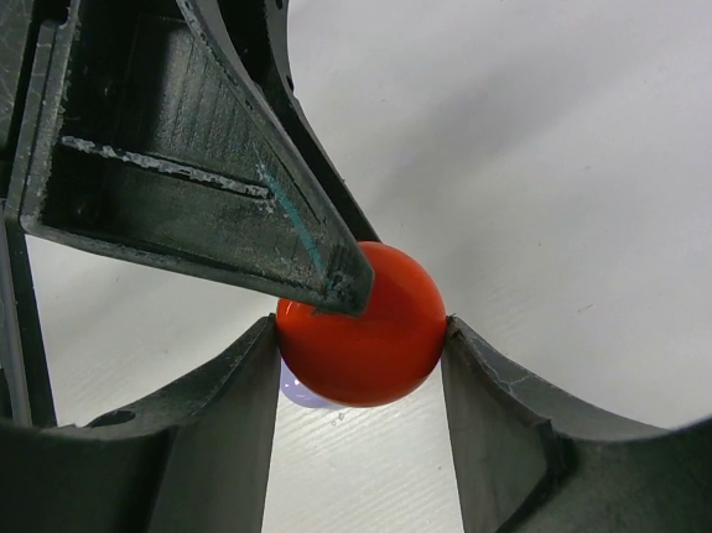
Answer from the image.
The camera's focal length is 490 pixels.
Report the depth value at the point at (495, 515). Report lengths in centimeters. A rough figure will do. Use a full sentence. Answer: The estimated depth of the point at (495, 515) from the camera is 9 cm.
Give me the range from the camera to the case located at (382, 344). Report lengths in centimeters. A rough figure will do. Use a full sentence. Answer: The camera sees the case located at (382, 344) at a depth of 13 cm.
Camera distance of the point at (687, 268)? Report lengths in centimeters. A rough figure will do. Use a full sentence. Answer: The camera is separated from the point at (687, 268) by 21 cm.
What's the as-the-crow-flies distance from the case located at (382, 344) to the point at (245, 255)? Report lengths in centimeters. A rough figure will do. Use a full sentence. Answer: A straight line from the case located at (382, 344) to the point at (245, 255) would be 4 cm long.
How much farther from the viewer is the point at (622, 150) than the point at (60, 35)? Report lengths in centimeters. A rough figure will do. Use a full sentence. Answer: The difference in camera distance, the point at (622, 150) minus the point at (60, 35), is 13 cm.
If I'm looking through this camera, how far away is the point at (398, 262)? Report lengths in centimeters. A rough figure will do. Use a full sentence. Answer: Looking through the camera, the point at (398, 262) is about 13 cm away.
is the point at (31, 194) closer than 6 cm to the camera
Return a boolean. Answer: False
